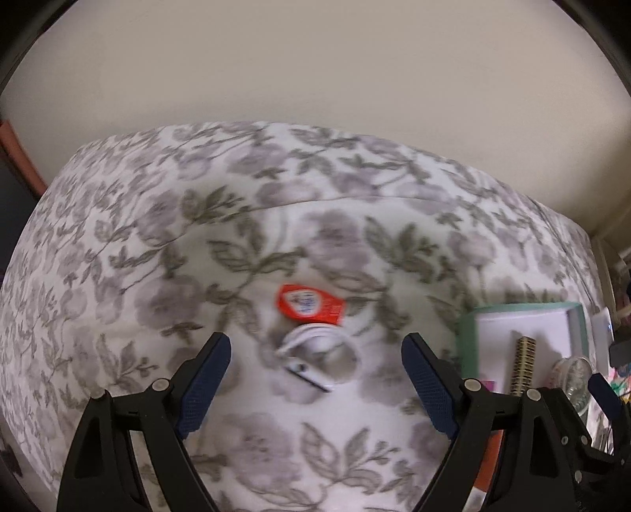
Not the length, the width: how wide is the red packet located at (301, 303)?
Roughly 26 mm.
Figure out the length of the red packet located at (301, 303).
Around 49 mm, longest side.
